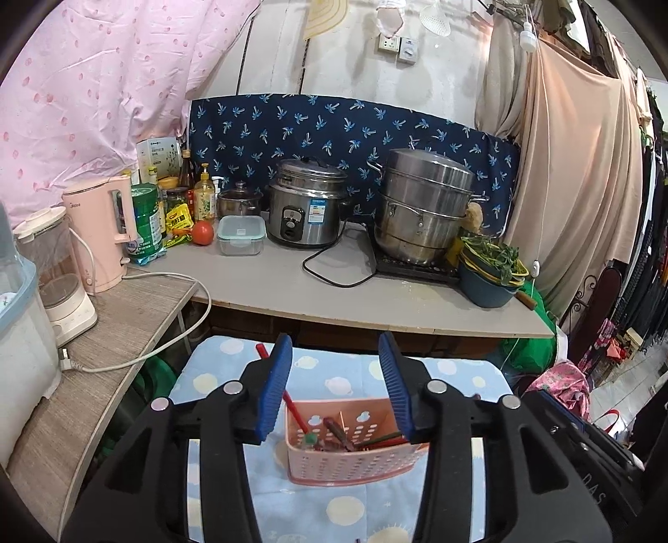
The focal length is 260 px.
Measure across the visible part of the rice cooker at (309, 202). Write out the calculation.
Actual size ≈ 24.6 cm
Edges: (270, 201), (348, 204)
Size in the image = √((348 − 270)² + (204 − 201)²) = 78 px
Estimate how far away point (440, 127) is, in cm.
84.9
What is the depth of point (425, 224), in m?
0.662
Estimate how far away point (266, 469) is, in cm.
27.1
